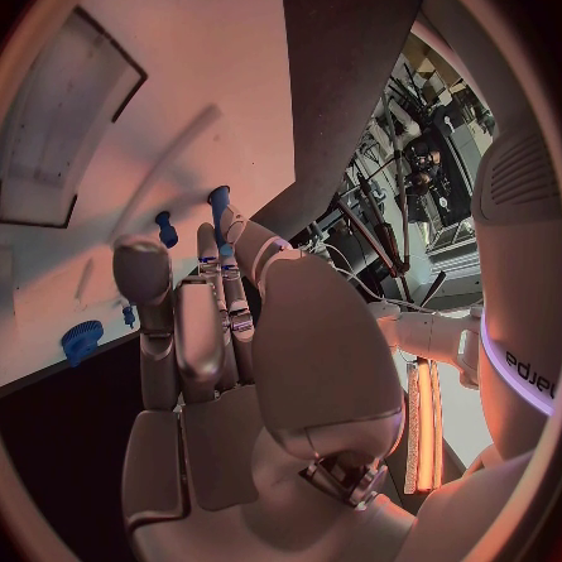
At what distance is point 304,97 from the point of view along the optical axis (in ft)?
0.344

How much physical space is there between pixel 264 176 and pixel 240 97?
0.091 meters

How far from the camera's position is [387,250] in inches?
24.90

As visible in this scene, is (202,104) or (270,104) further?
(270,104)

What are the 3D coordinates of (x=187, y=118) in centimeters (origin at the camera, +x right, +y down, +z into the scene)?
(-4.6, -6.8, 6.4)

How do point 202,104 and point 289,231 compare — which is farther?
point 289,231

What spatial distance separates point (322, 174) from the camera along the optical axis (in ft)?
0.922

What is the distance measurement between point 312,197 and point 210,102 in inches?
12.67

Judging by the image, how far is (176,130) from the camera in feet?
0.211

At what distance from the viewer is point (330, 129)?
0.166 meters

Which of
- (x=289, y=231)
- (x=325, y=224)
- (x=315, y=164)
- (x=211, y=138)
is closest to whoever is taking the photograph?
(x=211, y=138)

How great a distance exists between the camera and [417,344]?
13.20 inches

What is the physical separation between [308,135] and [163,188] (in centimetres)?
14.7

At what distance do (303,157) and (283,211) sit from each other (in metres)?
0.131

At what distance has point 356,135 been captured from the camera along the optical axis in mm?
216

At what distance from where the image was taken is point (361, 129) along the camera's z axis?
20.7 centimetres

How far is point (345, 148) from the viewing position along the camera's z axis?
0.774 feet

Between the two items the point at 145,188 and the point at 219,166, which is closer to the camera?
the point at 145,188

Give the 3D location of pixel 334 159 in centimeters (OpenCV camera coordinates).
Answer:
(9.0, -16.1, 25.0)

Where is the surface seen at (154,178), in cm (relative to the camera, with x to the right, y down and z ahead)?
(-7.3, -4.9, 7.6)

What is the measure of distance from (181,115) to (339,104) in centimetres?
15.3

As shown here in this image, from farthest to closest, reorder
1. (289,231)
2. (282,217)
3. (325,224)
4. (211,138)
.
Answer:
(325,224) → (289,231) → (282,217) → (211,138)

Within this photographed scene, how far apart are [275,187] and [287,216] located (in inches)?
6.15
